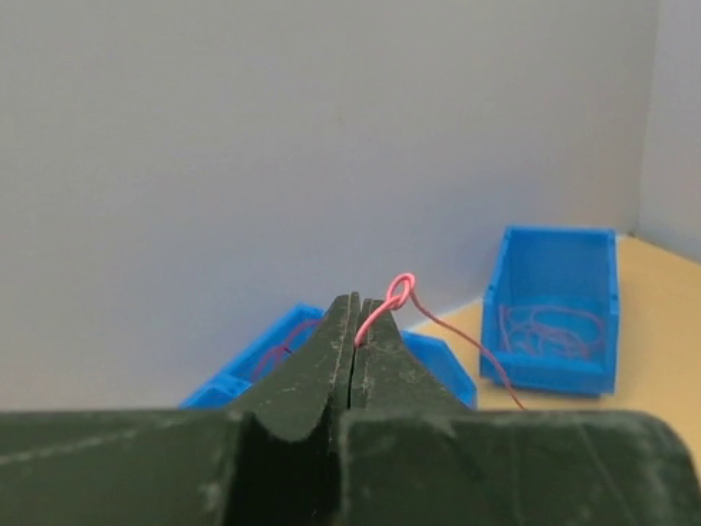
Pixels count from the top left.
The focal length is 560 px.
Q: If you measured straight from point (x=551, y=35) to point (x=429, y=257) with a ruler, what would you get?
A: It's about 34.5 centimetres.
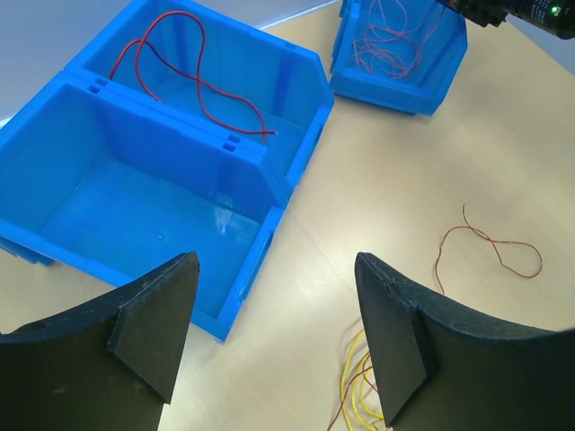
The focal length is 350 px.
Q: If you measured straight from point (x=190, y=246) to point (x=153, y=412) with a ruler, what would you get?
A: It's about 28.9 centimetres.
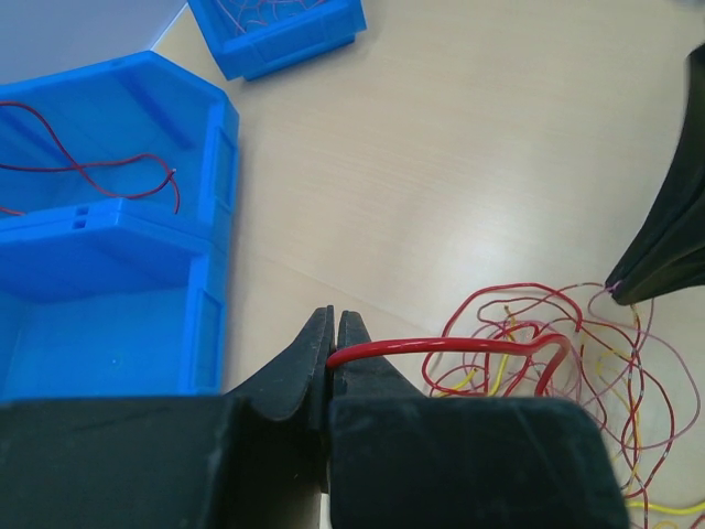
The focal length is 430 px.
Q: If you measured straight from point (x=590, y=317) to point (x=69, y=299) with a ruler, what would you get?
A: It's about 44.8 centimetres.
